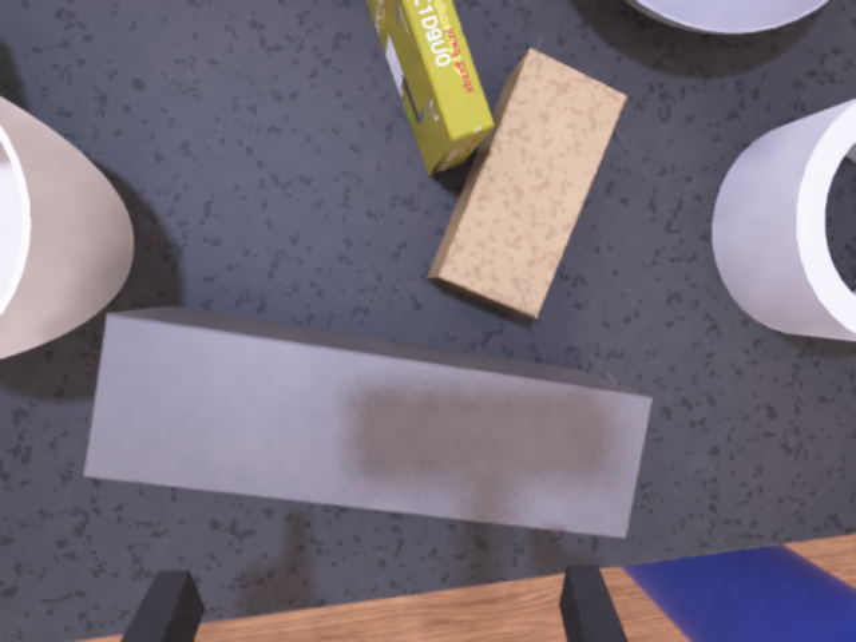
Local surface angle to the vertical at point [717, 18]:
44 degrees
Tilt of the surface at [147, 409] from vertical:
90 degrees
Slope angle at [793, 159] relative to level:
90 degrees
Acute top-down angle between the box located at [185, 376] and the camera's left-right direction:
10 degrees
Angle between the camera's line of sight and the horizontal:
82 degrees
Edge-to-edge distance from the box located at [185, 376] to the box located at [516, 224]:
0.8 in
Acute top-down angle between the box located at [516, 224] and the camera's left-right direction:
68 degrees
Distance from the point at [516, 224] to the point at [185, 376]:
4.9 in
